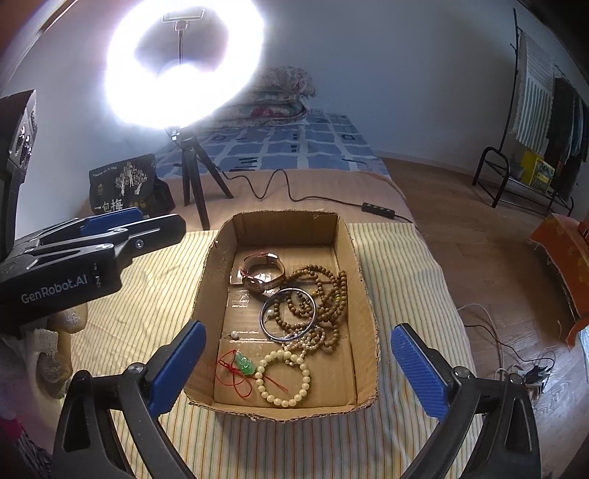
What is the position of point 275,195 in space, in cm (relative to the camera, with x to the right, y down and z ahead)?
(-4.7, -13.4, 48.9)

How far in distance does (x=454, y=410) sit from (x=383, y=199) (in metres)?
0.50

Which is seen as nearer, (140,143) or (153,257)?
(153,257)

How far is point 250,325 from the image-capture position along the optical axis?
0.27m

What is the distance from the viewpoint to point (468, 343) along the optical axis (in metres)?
0.24

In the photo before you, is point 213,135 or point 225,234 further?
point 213,135

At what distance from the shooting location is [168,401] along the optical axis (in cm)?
6.4

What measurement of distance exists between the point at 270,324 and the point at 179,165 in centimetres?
71.3

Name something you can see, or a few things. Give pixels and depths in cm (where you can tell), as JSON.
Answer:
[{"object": "blue checked sheet", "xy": [287, 147], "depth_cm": 76.6}, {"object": "cardboard box", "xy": [363, 295], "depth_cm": 23.4}, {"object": "white bead bracelet", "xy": [285, 380]}]

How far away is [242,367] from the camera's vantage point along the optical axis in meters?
0.22

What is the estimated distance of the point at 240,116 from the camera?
3.200ft

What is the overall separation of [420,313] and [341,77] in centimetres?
156.4

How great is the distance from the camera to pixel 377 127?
1.40m

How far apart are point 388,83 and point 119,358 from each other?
1.85 metres

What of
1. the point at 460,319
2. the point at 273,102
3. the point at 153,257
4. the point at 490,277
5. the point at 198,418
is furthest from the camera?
the point at 273,102

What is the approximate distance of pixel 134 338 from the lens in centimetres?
24.4

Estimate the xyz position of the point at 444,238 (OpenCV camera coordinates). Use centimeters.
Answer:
(69.3, -7.9, 89.8)

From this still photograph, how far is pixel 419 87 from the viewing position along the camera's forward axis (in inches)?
43.50
